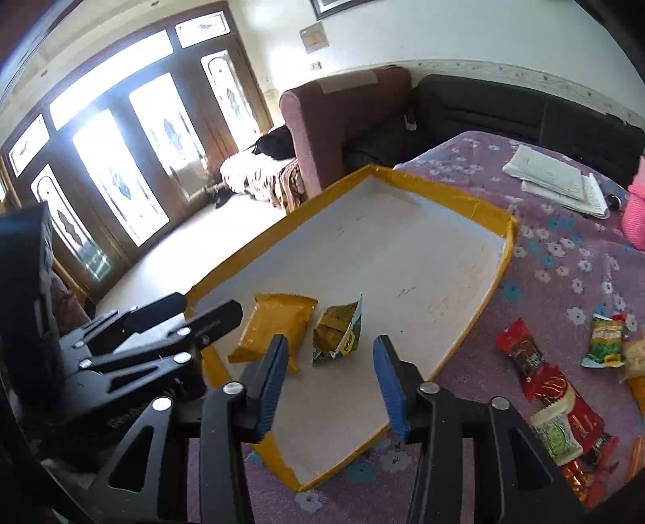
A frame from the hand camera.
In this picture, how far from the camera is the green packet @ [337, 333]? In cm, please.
17.1 cm
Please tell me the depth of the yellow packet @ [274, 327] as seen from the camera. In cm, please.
20.4 cm
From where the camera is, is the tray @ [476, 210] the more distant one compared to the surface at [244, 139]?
nope
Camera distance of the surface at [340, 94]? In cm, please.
104.2 cm
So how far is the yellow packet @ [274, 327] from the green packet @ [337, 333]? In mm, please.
61 mm
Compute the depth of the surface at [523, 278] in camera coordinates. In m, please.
0.203 m
